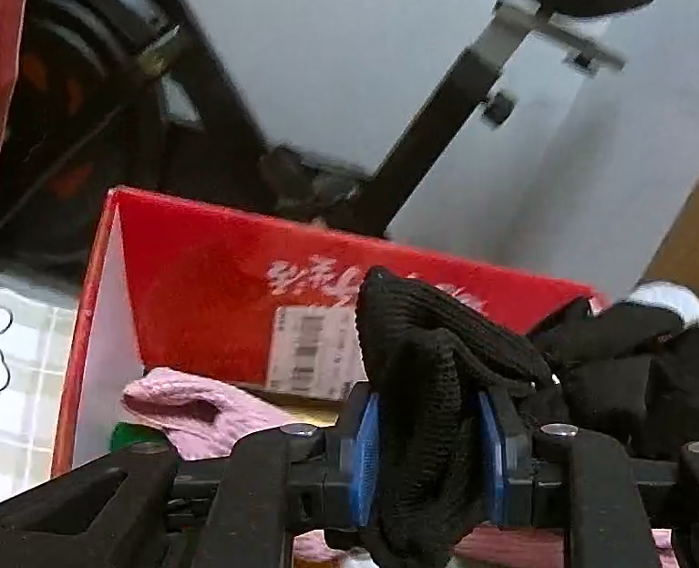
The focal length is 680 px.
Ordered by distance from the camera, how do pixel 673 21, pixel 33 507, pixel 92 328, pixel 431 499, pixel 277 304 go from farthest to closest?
pixel 673 21 → pixel 277 304 → pixel 92 328 → pixel 431 499 → pixel 33 507

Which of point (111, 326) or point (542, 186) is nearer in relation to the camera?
point (111, 326)

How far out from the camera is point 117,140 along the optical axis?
970 mm

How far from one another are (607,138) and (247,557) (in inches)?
43.08

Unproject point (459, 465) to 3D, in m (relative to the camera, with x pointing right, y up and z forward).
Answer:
(0.021, -0.036, 0.130)

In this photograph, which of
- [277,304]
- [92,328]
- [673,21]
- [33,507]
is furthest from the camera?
[673,21]

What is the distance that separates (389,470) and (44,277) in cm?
109.1

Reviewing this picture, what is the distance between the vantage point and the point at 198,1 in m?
1.104

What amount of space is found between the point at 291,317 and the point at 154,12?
68.5cm

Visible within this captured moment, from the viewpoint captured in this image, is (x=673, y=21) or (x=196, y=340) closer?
(x=196, y=340)

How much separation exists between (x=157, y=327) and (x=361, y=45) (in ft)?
2.965

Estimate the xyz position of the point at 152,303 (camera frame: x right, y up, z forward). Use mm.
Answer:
(-109, -12, 367)

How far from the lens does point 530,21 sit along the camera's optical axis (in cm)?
86.3

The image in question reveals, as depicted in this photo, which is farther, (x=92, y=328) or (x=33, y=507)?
(x=92, y=328)

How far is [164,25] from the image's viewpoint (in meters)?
0.899

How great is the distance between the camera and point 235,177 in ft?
3.333

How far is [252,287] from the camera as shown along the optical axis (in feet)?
1.224

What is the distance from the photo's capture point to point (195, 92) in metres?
0.961

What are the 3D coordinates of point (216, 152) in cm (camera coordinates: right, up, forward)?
(-20.3, 19.5, 100.2)

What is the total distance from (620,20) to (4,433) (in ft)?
3.762

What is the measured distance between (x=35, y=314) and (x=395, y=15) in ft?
2.970

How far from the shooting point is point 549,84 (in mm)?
1141

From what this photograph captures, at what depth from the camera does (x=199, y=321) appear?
380 millimetres
